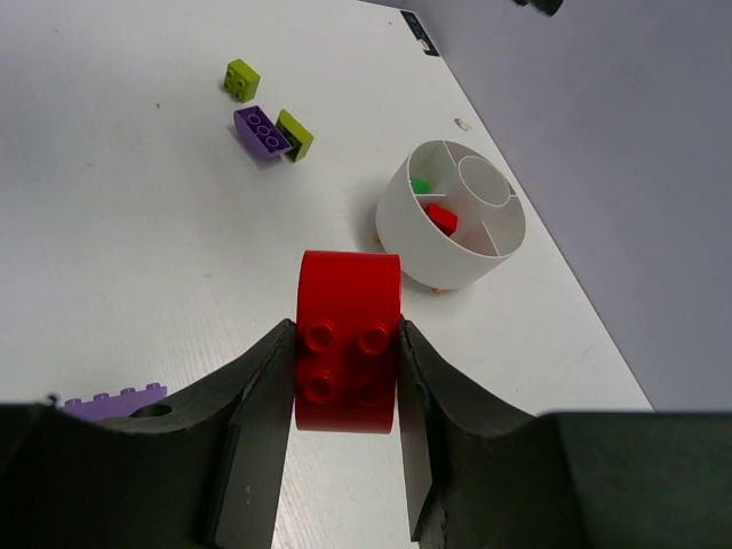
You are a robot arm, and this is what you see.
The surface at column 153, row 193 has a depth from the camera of 0.410 meters.
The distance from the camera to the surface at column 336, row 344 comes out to 0.135 meters.
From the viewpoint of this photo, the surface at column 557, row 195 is 0.643 meters away.
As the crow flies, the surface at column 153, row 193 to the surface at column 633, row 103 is 0.556 meters.
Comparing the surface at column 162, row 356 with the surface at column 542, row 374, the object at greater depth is the surface at column 542, row 374.
